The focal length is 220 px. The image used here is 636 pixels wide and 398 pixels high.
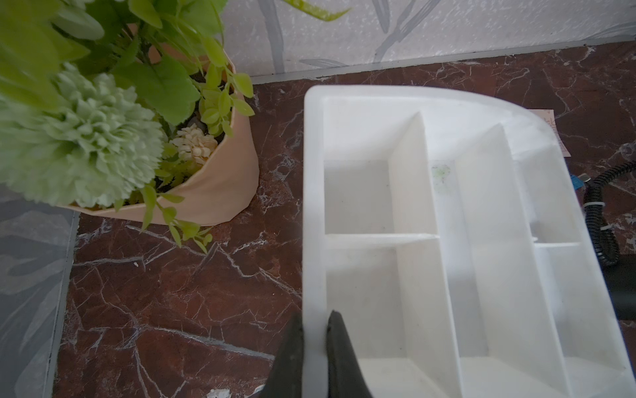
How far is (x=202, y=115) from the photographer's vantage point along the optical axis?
173 mm

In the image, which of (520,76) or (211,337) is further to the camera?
(520,76)

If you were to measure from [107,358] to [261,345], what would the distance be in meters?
0.214

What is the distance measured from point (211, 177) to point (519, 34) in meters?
0.656

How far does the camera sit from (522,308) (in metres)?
0.132

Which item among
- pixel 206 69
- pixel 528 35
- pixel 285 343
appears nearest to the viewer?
pixel 285 343

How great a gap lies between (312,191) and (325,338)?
0.187 ft

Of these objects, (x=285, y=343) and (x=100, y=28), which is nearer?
(x=285, y=343)

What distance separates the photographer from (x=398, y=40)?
0.435 meters

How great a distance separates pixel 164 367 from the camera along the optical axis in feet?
1.010

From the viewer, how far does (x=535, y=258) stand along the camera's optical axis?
12.6 centimetres

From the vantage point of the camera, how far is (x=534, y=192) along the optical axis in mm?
165

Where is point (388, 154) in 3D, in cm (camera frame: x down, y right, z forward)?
(-3.1, 5.5, 16.9)

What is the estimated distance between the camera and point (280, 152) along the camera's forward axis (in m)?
0.395

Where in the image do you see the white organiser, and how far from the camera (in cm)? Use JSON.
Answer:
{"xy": [311, 206], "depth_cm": 10.3}

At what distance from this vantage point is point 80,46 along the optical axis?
0.093 m

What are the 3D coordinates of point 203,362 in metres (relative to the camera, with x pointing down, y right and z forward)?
(0.214, -0.158, 0.310)

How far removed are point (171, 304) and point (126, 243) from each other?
120 mm
